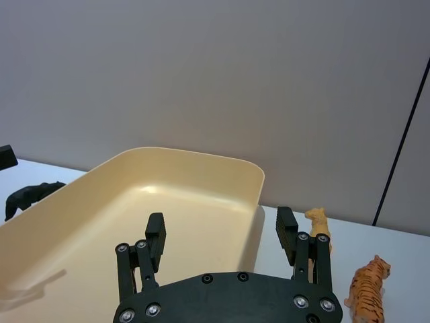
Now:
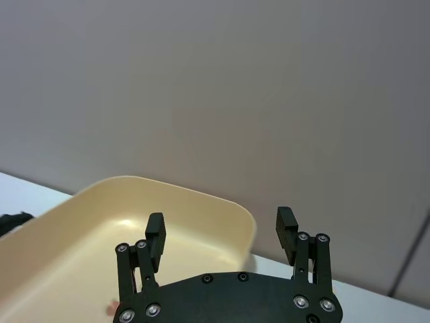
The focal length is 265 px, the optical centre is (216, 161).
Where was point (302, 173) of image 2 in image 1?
[299, 130]
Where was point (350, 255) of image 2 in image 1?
[341, 197]
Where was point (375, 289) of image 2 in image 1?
[363, 223]
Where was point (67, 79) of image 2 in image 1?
[88, 63]
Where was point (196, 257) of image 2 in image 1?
[213, 211]
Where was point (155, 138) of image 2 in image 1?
[171, 111]
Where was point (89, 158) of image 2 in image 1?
[108, 136]
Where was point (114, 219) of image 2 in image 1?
[135, 187]
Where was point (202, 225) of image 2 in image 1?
[216, 184]
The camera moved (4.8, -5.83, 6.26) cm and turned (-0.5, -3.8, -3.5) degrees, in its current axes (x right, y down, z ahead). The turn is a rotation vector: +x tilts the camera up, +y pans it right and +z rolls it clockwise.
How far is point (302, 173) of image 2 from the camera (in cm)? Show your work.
Same point in image 1: (299, 130)
Lens distortion: small
Without the rotation = (299, 130) rotated by (0.5, 3.8, 3.5) degrees = (321, 133)
Shift in y = 133 - 173 = -40 px
Pixels from centre = 133 - 161 = -28 px
Depth = (focal length * move down - pixels from centre * move ahead) / shift = (265 * (-5.83) - (-28) * 6.26) / (-40) = (-1544.95 - (-175.28)) / (-40) = -1369.67 / (-40) = 34.2 cm
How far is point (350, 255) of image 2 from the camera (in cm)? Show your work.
Same point in image 1: (341, 197)
Lens distortion: small
Without the rotation = (341, 197) rotated by (0.5, 3.8, 3.5) degrees = (361, 204)
Shift in y = 204 - 255 = -51 px
Pixels from centre = 204 - 161 = 43 px
Depth = (focal length * move down - pixels from centre * move ahead) / shift = (265 * (-5.83) - 43 * 6.26) / (-51) = (-1544.95 - 269.18) / (-51) = -1814.13 / (-51) = 35.6 cm
